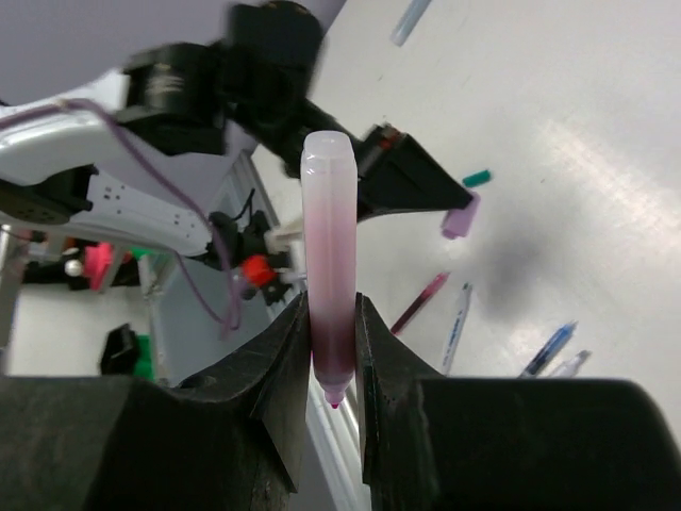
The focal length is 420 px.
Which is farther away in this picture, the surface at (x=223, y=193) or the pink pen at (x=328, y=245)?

the surface at (x=223, y=193)

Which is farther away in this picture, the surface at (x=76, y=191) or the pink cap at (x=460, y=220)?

the surface at (x=76, y=191)

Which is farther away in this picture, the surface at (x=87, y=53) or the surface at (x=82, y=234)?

the surface at (x=87, y=53)

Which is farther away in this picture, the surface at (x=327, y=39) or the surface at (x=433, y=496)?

the surface at (x=327, y=39)

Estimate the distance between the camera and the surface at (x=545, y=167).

43.0 cm

